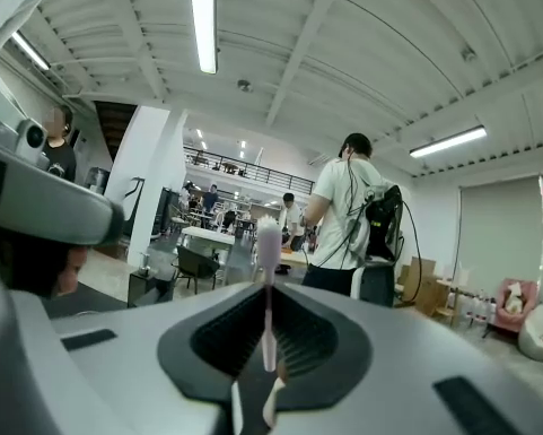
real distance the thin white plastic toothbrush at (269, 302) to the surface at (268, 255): 3.1 centimetres
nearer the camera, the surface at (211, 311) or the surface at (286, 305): The surface at (211, 311)
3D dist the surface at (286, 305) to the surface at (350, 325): 4.2 centimetres
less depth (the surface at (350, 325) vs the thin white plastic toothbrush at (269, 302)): The surface at (350, 325)
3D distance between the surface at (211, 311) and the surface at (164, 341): 2.8 centimetres
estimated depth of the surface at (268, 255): 10.7 centimetres
